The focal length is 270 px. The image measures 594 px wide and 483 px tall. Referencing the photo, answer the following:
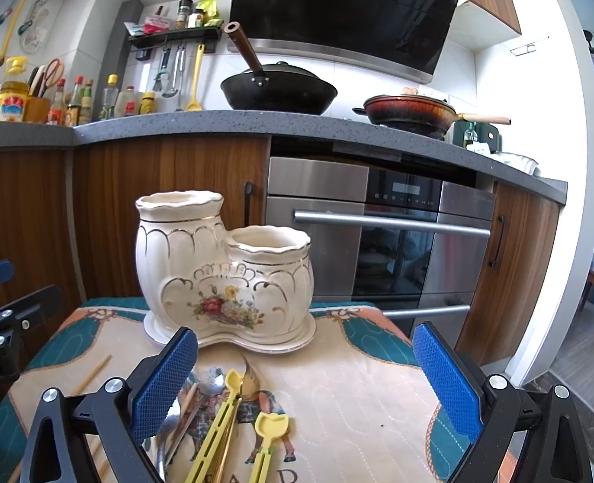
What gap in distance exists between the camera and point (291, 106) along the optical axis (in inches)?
26.41

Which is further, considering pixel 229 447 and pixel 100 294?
pixel 100 294

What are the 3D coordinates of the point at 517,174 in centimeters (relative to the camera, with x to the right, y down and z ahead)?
(59.1, -19.1, 52.1)

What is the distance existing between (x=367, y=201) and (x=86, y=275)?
672 mm

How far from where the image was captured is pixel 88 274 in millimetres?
491

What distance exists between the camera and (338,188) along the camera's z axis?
1.681 ft

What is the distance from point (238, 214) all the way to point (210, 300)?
30.6cm

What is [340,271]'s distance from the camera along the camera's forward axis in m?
0.56

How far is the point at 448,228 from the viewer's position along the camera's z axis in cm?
51.6

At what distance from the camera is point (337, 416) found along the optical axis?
6.89 inches

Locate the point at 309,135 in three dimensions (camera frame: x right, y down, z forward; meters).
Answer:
(0.021, -0.191, 0.452)

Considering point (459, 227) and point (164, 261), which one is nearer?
point (164, 261)

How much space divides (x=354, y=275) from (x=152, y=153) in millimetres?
494

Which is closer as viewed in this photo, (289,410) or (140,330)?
(289,410)

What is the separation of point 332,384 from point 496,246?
660 millimetres

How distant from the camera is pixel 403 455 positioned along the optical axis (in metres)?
0.13

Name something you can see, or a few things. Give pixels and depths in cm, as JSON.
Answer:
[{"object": "gold spoon", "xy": [223, 456], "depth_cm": 12.8}, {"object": "steel oven", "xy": [383, 243], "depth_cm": 55.5}]

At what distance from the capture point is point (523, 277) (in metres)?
0.65
